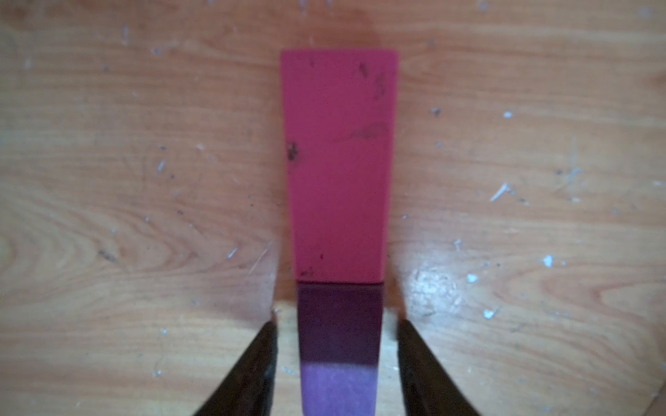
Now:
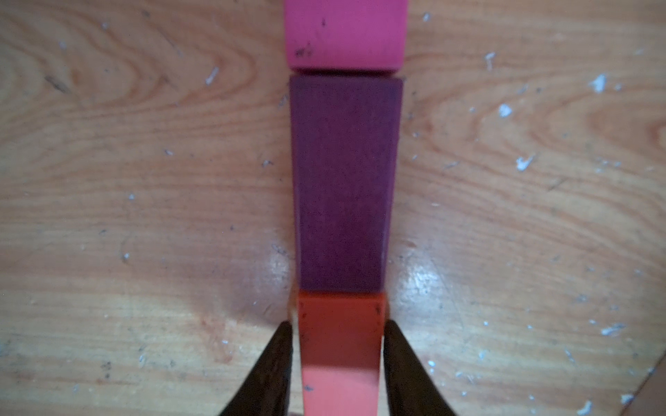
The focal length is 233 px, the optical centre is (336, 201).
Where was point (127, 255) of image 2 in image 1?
[159, 371]
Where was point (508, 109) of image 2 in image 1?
[474, 276]
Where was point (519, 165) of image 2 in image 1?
[486, 314]
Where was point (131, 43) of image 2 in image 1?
[167, 230]
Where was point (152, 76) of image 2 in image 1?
[183, 251]
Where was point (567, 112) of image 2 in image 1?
[523, 279]
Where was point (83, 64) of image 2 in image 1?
[128, 243]
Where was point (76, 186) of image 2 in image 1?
[119, 323]
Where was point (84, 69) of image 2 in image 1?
[129, 246]
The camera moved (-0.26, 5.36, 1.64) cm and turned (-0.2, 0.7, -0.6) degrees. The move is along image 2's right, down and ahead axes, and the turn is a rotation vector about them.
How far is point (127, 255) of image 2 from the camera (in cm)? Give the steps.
Match in image 1: (159, 371)
Lens distortion: small, but non-square pixels can throw off triangulation
Depth: about 9.1 cm
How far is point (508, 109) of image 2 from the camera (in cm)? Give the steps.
Match in image 1: (474, 276)
Lens distortion: small
Corrected for the turn = (474, 276) rotated by (0.2, -0.7, 0.6) degrees = (469, 276)
Shift in y = 276 - 109 = 167 px
Pixels from centre = 276 - 201 = 75 px
Depth = (focal length * move down - pixels from centre * move ahead) / shift = (233 * 5.36 - 75 * 1.64) / 167 = (1248.88 - 123) / 167 = 1125.88 / 167 = 6.7 cm
